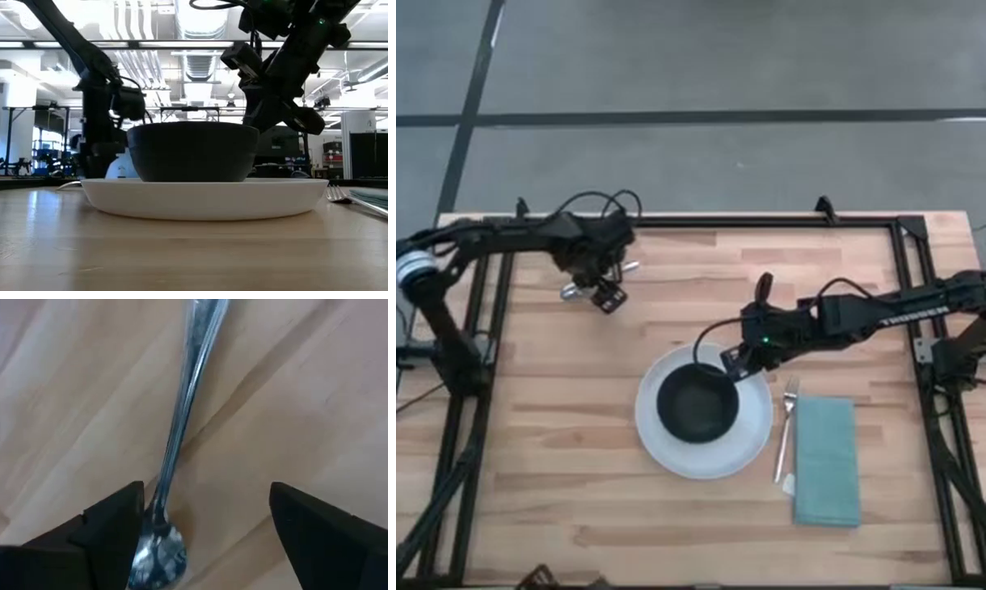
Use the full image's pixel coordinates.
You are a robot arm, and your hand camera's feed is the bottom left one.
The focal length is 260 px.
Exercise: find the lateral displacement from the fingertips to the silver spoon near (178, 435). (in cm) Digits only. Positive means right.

-1.2

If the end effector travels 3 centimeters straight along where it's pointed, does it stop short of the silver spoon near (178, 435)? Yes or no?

No

